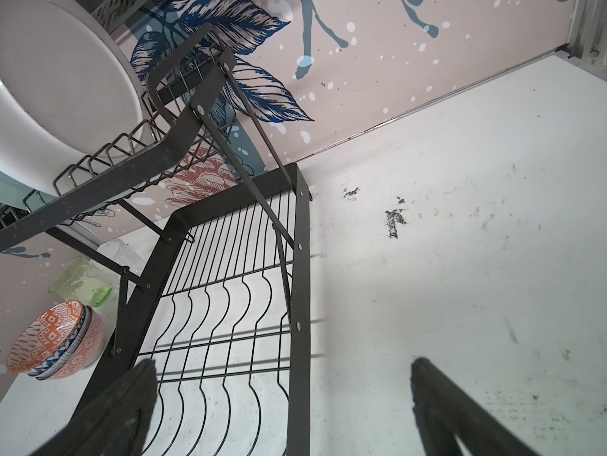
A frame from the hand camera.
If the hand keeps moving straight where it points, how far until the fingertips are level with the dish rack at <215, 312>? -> Approximately 22.1 centimetres.
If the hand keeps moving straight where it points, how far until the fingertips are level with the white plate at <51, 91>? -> Approximately 22.3 centimetres.
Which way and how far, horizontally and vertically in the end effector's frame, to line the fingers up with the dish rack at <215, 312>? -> The alignment correction needed for the dish rack at <215, 312> in gripper coordinates is 9.7 centimetres to the left and 19.0 centimetres down.
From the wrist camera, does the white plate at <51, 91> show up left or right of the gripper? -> For the white plate at <51, 91>, it's left.
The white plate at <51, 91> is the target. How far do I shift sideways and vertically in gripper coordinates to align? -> Shift 22.8 centimetres to the left and 8.4 centimetres up.
